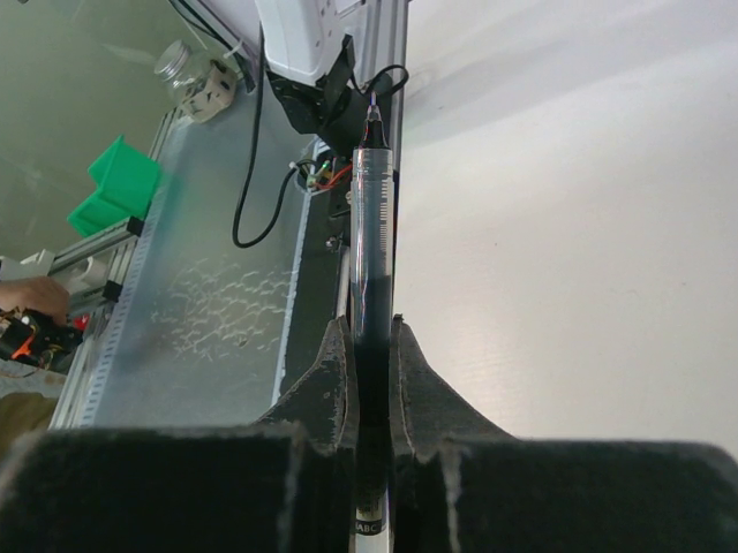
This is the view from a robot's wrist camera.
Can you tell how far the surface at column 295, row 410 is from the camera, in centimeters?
8.4 centimeters from the camera.
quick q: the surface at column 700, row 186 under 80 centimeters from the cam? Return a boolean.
True
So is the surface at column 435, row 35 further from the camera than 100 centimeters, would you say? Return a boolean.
False
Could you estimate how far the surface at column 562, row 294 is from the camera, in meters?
Roughly 0.367 meters.
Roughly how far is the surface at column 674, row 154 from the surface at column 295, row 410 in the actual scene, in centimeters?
roughly 38.8 centimeters
